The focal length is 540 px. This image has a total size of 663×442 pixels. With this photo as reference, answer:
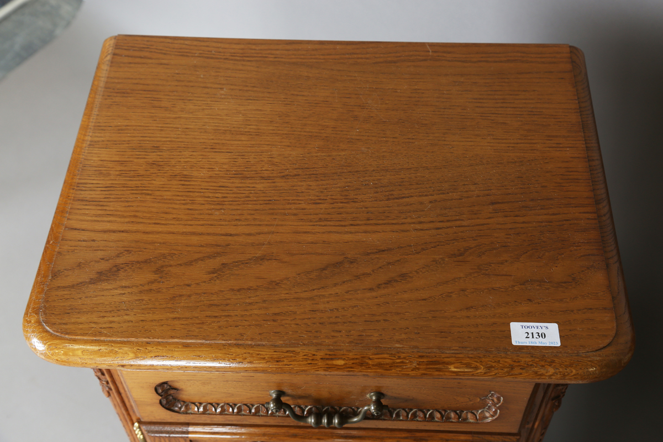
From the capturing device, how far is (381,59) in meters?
0.67

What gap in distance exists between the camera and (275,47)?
0.67 meters

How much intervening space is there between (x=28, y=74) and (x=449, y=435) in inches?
47.1

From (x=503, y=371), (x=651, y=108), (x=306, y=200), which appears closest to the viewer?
(x=503, y=371)

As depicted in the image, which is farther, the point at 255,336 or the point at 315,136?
the point at 315,136

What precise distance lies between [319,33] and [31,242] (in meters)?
0.75

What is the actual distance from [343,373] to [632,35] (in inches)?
27.0

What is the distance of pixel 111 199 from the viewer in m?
0.56

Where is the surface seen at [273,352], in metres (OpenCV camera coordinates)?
(-0.05, 0.11, 0.47)

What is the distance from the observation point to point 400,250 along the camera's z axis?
1.71 ft

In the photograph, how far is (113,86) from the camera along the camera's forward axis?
2.08 ft

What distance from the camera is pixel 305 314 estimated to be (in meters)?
0.49

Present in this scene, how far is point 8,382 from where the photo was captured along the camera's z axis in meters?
1.05

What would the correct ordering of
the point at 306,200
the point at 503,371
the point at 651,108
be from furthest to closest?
the point at 651,108
the point at 306,200
the point at 503,371

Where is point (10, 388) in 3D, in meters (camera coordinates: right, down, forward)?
(-0.62, 0.32, 1.05)

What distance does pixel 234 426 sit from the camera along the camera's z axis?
61cm

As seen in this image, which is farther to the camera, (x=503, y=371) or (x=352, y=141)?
(x=352, y=141)

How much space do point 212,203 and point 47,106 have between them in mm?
876

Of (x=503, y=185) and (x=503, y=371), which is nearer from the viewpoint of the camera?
(x=503, y=371)

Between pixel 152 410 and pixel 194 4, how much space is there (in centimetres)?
68

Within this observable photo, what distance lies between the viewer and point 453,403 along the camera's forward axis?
0.56 meters

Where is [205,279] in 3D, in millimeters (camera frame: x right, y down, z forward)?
(-118, 55, 504)

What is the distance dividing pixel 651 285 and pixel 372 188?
22.9 inches
